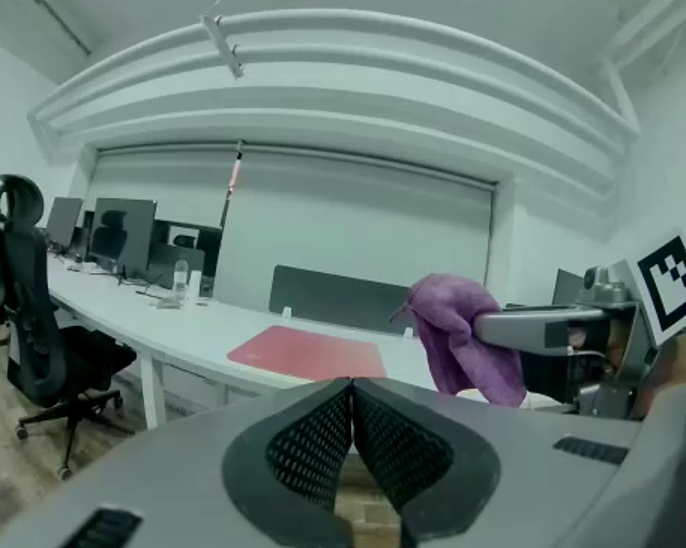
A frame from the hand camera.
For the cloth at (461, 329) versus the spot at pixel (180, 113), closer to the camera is the cloth at (461, 329).
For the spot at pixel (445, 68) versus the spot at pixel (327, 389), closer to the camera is the spot at pixel (327, 389).
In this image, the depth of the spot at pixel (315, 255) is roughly 134.1 centimetres.
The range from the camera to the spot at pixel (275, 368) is 54.0 centimetres.
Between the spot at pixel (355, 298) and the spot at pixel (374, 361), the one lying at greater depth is the spot at pixel (355, 298).
